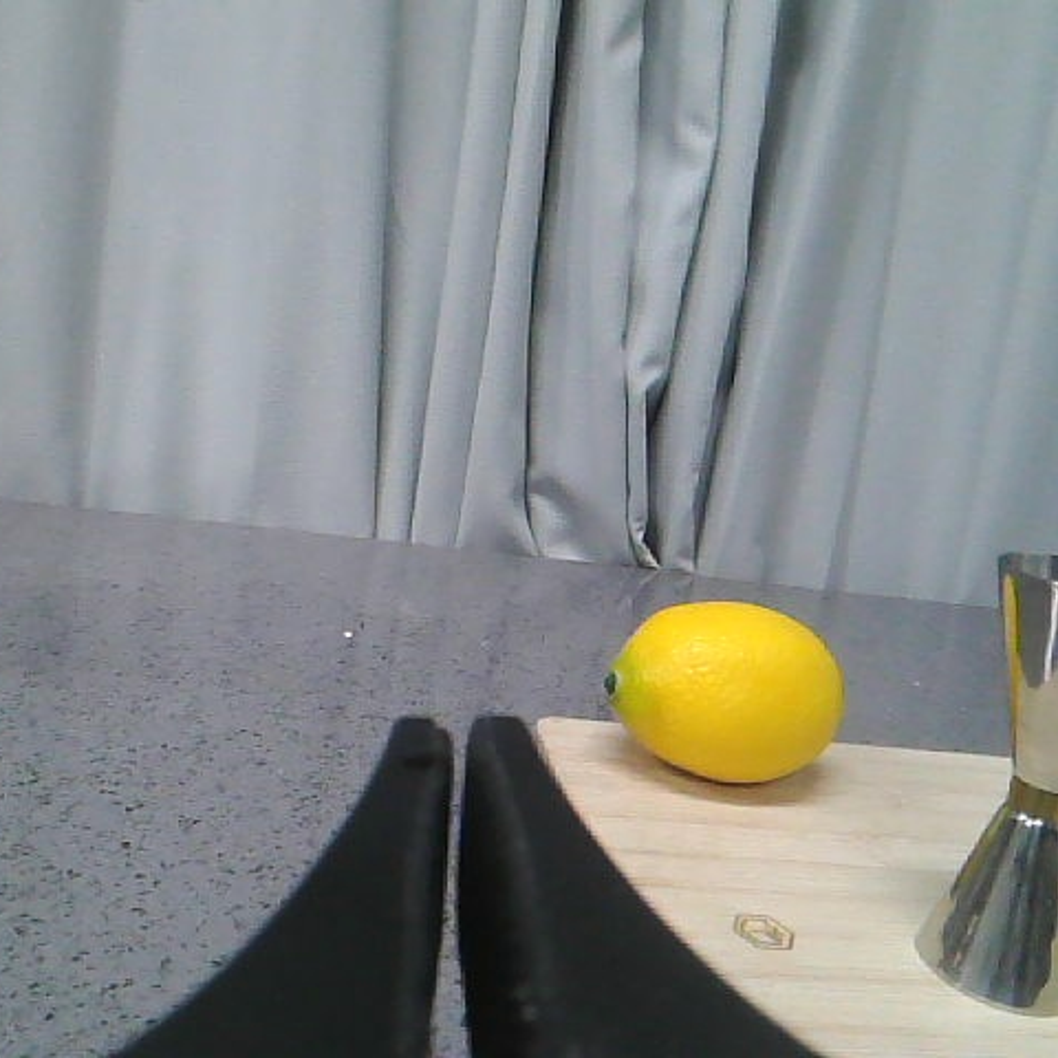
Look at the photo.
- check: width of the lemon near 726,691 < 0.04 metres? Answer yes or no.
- No.
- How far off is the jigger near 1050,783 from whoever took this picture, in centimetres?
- ~29.4 centimetres.
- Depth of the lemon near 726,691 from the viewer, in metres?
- ~0.374 metres.
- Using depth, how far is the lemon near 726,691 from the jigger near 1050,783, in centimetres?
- ~10.5 centimetres.
